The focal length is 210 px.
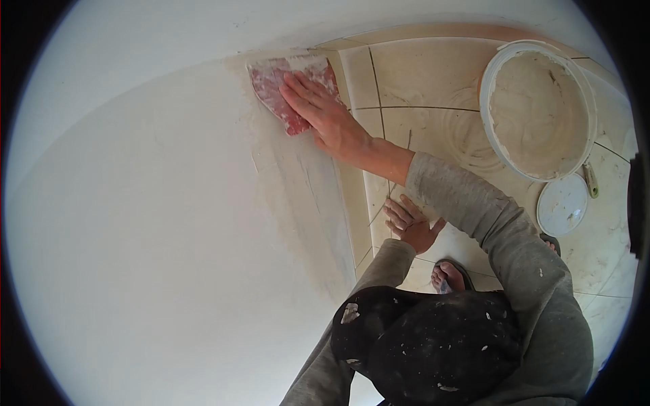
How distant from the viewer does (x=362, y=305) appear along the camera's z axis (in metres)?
0.235

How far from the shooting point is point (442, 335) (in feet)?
0.390

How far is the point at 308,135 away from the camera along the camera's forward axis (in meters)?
0.340

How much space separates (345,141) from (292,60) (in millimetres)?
163

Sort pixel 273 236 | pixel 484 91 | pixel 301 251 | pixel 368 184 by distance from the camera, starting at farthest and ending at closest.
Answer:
pixel 368 184 > pixel 301 251 > pixel 273 236 > pixel 484 91

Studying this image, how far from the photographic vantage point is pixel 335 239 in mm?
464

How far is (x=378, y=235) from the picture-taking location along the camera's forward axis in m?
0.579

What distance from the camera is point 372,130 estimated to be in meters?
0.421

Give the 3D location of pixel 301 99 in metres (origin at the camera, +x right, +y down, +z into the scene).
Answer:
(-0.034, -0.152, 0.268)

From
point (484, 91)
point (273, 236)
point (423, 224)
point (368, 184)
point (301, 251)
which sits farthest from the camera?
point (368, 184)

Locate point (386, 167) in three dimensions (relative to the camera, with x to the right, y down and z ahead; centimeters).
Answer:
(8.8, -5.5, 28.6)

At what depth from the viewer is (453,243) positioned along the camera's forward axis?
1.460 ft

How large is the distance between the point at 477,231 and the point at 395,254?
17.8 centimetres

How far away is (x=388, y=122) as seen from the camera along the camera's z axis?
39.2cm

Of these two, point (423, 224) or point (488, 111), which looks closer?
point (488, 111)

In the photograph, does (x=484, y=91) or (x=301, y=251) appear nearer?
(x=484, y=91)

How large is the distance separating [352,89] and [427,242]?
37.2 cm

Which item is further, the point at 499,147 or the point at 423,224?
the point at 423,224

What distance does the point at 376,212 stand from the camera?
0.541 meters

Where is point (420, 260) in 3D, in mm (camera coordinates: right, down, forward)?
(273, 154, 535)

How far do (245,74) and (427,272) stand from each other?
63.1cm

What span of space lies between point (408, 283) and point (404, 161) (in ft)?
1.616

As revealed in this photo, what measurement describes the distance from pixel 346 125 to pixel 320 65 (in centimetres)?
14.6
